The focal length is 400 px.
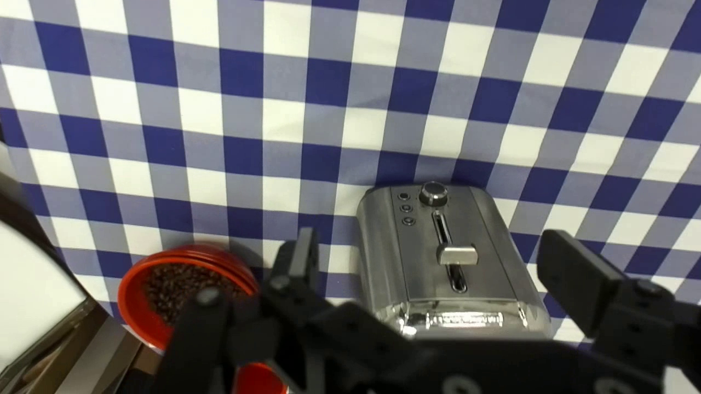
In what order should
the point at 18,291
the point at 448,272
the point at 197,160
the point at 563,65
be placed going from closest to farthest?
the point at 448,272 → the point at 563,65 → the point at 197,160 → the point at 18,291

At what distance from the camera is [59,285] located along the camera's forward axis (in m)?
0.737

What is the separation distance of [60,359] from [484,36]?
2.841 ft

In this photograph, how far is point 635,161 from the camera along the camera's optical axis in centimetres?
43.1

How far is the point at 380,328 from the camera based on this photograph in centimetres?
9.0

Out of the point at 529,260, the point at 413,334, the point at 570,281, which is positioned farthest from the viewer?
the point at 529,260

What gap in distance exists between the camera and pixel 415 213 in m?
0.386

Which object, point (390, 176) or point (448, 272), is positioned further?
point (390, 176)

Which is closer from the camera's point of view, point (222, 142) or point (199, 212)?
point (222, 142)

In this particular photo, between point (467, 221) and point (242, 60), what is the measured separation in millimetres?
262

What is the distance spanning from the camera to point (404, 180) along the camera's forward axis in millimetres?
446

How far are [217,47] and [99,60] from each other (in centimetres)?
11.7

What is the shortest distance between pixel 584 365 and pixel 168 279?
0.475m

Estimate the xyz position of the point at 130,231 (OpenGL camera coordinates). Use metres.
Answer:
(-0.267, -0.040, -0.485)

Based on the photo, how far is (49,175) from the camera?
451mm

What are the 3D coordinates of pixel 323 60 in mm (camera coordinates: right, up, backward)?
(-27, 131, -382)

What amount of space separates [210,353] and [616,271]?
0.121 m

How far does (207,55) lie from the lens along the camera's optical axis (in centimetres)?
38.2

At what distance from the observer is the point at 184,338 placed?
9.2cm

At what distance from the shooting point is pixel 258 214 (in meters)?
0.470

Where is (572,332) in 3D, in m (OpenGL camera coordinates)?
(0.303, -0.185, -0.551)

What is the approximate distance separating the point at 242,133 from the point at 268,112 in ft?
0.123

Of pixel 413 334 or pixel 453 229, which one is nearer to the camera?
pixel 413 334
